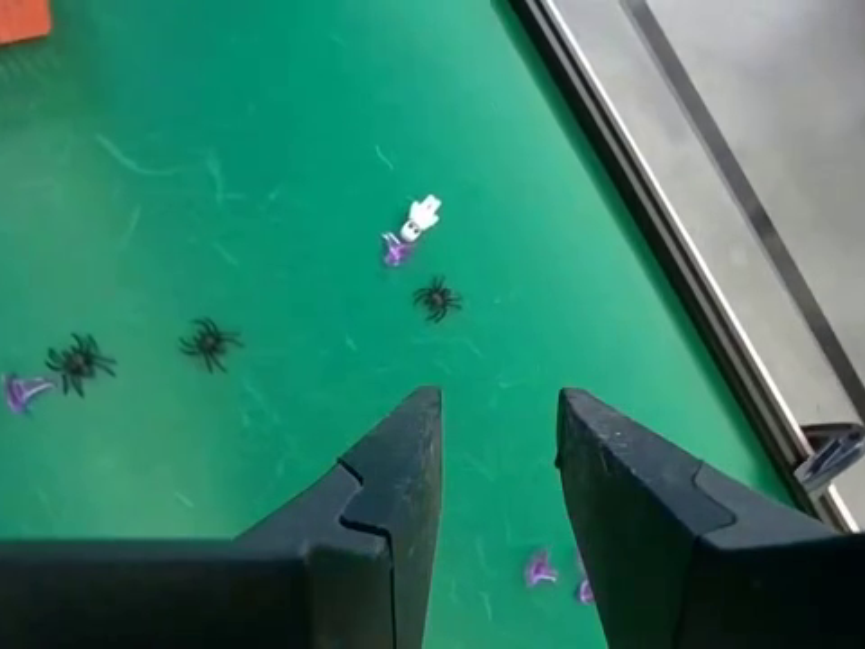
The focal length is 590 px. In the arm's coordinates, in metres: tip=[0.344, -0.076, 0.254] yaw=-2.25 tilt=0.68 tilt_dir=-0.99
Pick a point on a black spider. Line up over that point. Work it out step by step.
Black spider: pixel (211, 341)
Going straight down, the gripper lands at: (372, 472)
Error right in the image ~ -0.097 m
Error up in the image ~ 0.073 m
Image right, in the arm's axes = (cos(yaw), sin(yaw)) = (cos(-2.25), sin(-2.25)) = (-0.628, -0.778)
Image up, in the arm's axes = (-sin(yaw), cos(yaw)) = (0.778, -0.628)
Move = error right * image right + error up * image up = -0.097 * (-0.628, -0.778) + 0.073 * (0.778, -0.628) = (0.118, 0.030) m
Goal = tip + move = (0.344, -0.076) + (0.118, 0.030) = (0.462, -0.046) m
Length of the move = sqrt(0.118**2 + 0.030**2) = 0.122 m
Already lined up (within 0.02 m)? 0.122 >= 0.02, so no
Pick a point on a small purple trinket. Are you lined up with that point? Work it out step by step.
Small purple trinket: pixel (539, 570)
Going straight down, the gripper lands at: (372, 472)
Error right in the image ~ 0.108 m
Error up in the image ~ -0.058 m
Image right, in the arm's axes = (cos(yaw), sin(yaw)) = (cos(-2.25), sin(-2.25)) = (-0.628, -0.778)
Image up, in the arm's axes = (-sin(yaw), cos(yaw)) = (0.778, -0.628)
Move = error right * image right + error up * image up = 0.108 * (-0.628, -0.778) + (-0.058) * (0.778, -0.628) = (-0.113, -0.048) m
Goal = tip + move = (0.344, -0.076) + (-0.113, -0.048) = (0.231, -0.124) m
Length of the move = sqrt((-0.113)**2 + (-0.048)**2) = 0.123 m
Lined up (within 0.02 m)? 0.123 >= 0.02, so no
